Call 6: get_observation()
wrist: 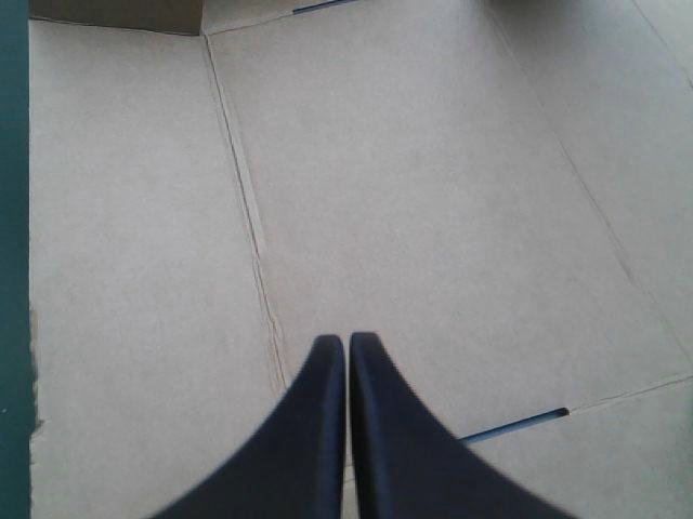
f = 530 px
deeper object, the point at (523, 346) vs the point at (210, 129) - the point at (210, 129)
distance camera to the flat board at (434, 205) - 0.350 meters
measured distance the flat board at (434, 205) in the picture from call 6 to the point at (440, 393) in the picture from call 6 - 0.120 meters
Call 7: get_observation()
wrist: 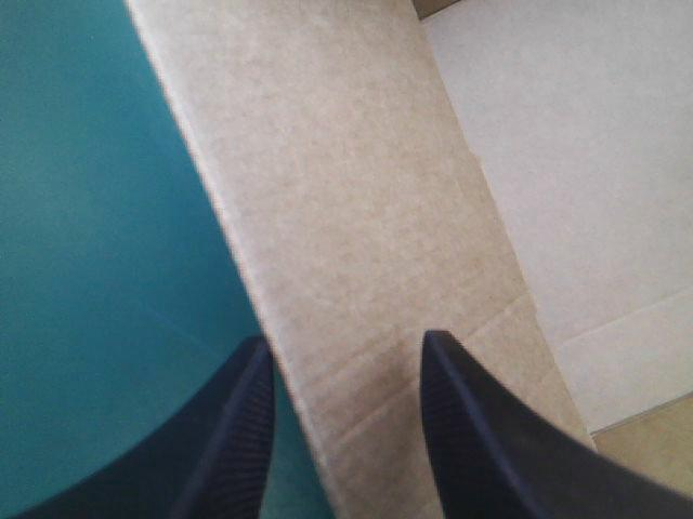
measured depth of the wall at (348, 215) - 0.134 meters
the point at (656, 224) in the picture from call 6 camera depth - 0.344 meters
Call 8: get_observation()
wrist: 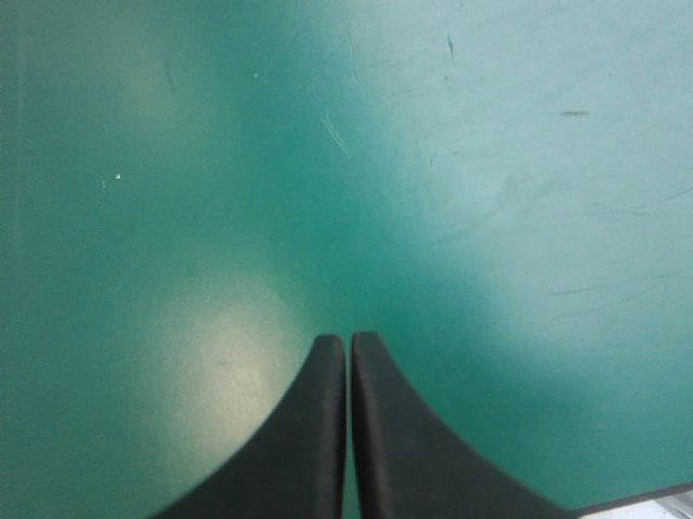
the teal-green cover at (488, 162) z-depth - 0.183 meters
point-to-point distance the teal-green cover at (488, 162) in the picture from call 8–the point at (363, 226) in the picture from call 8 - 0.048 meters
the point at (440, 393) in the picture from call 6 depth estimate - 0.293 meters
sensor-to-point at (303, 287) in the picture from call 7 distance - 0.116 meters
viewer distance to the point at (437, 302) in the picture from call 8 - 0.183 meters
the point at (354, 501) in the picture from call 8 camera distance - 0.177 meters
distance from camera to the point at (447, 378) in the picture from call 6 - 0.296 meters
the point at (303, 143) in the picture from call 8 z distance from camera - 0.198 meters
